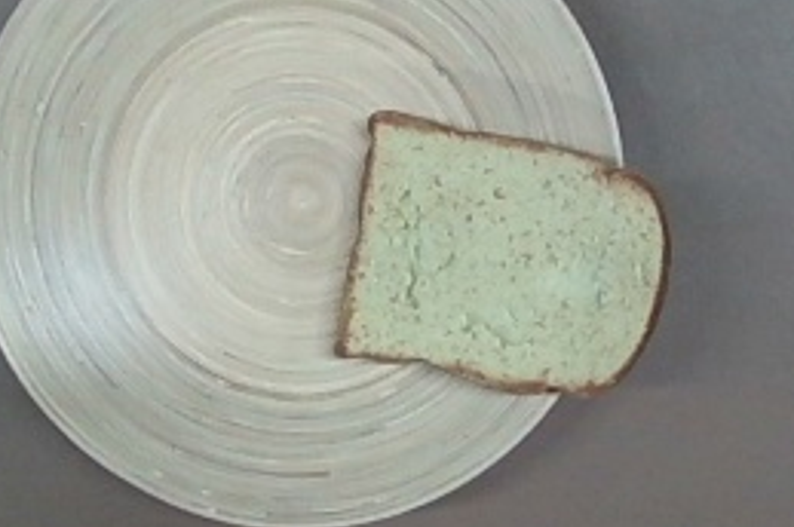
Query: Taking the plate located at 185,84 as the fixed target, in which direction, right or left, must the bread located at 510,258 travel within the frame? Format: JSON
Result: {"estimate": "left"}
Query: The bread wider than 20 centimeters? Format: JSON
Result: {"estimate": false}
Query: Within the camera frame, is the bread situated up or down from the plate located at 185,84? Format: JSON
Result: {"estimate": "down"}
